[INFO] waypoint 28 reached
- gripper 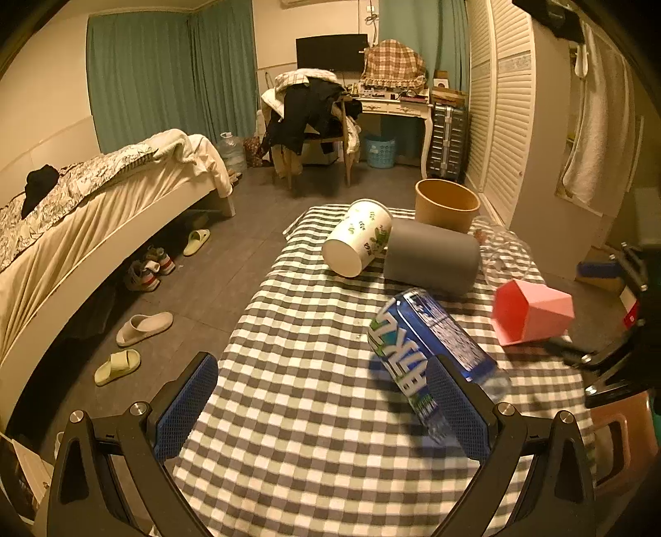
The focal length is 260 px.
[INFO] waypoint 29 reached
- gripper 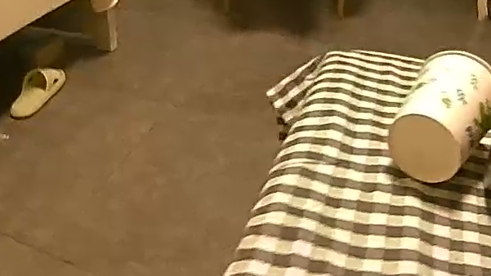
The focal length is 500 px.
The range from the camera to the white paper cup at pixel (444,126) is 30.4 centimetres.
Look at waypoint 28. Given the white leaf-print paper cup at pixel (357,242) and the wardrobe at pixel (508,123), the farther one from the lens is the wardrobe.
